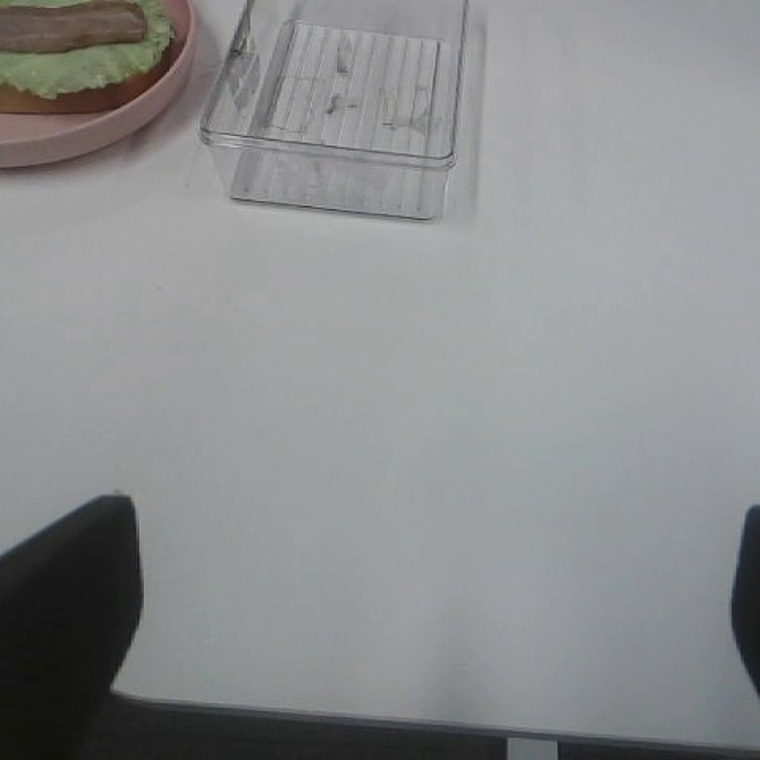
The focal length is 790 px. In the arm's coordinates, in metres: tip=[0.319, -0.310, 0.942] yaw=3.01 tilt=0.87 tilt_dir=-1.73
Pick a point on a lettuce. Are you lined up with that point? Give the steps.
Lettuce: at (49, 75)
Going straight down, the gripper lands at: (414, 698)
Offset right in the picture ≈ -0.209 m
Offset up in the picture ≈ 0.322 m
Picture right, in the arm's axes = (cos(yaw), sin(yaw)) = (cos(3.01), sin(3.01)) = (-0.991, 0.131)
Picture up, in the arm's axes = (-sin(yaw), cos(yaw)) = (-0.131, -0.991)
Move = offset right × picture right + offset up × picture up = -0.209 × (-0.991, 0.131) + 0.322 × (-0.131, -0.991) = (0.165, -0.346) m
Goal = tip + move = (0.319, -0.310) + (0.165, -0.346) = (0.484, -0.656) m
Distance to move = √(0.165² + (-0.346)²) = 0.383 m
Lined up (within 0.02 m)? 0.383 ≥ 0.02, so no
